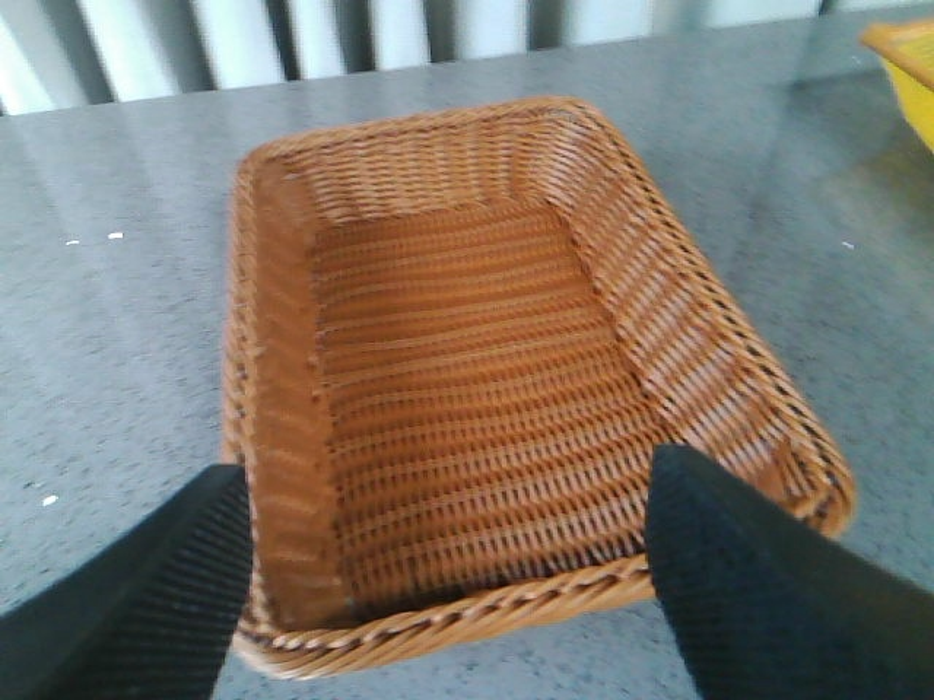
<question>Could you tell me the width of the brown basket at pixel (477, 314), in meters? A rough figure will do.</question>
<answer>Approximately 0.24 meters.</answer>
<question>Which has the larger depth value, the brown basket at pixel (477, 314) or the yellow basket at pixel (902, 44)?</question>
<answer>The more distant is the yellow basket.</answer>
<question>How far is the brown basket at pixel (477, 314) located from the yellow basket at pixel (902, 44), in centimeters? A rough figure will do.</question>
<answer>I'd say 37 centimeters.</answer>
